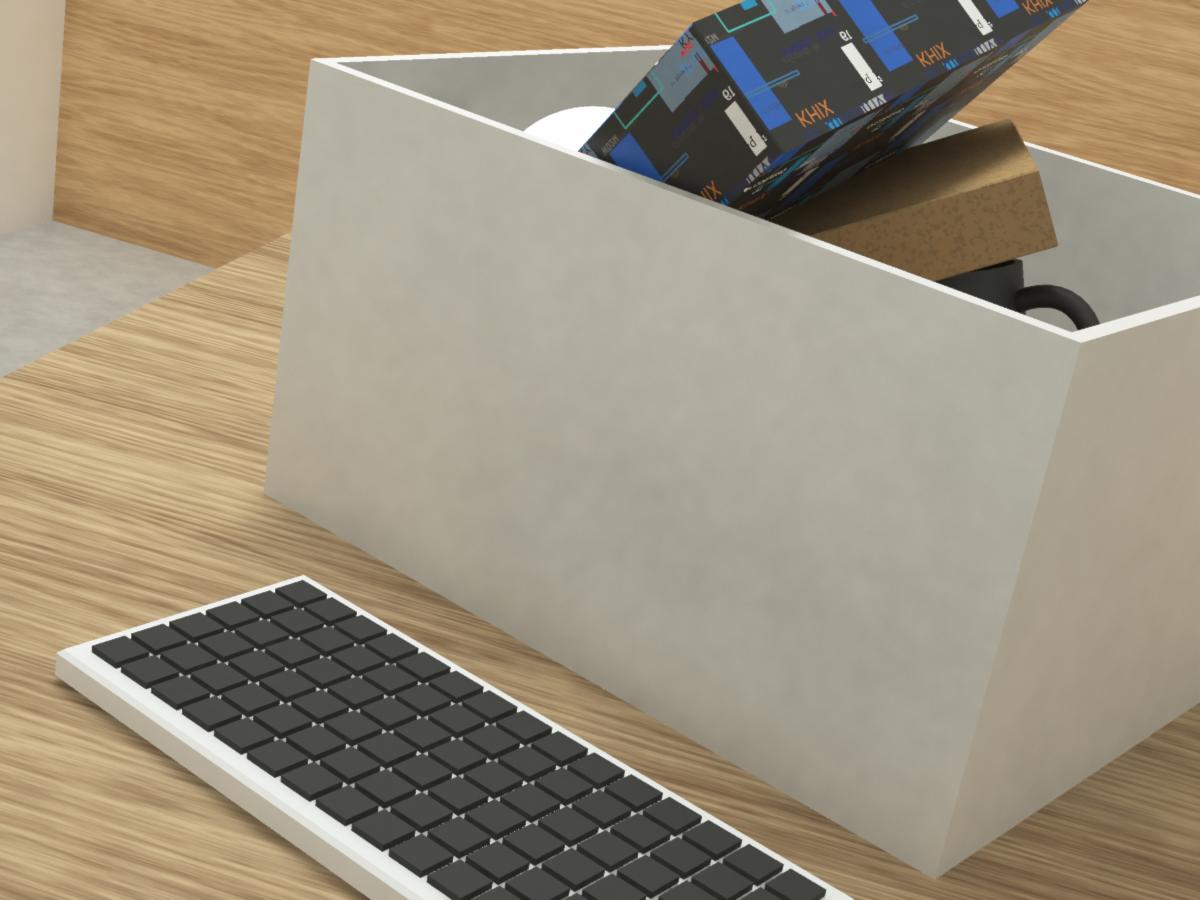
Q: depth check: point (1082, 98) beyond the box @ (811, 92)? (Y/N)
A: Y
Q: What depth would a depth sensor at the camera report for the keyboard @ (408, 761)? Roughly is fine. Don't use digits.
A: Seventy-two centimetres
Q: In this picture, how far from the camera is point (356, 645)? Roughly is fine. Don't use digits.
A: Seventy-nine centimetres
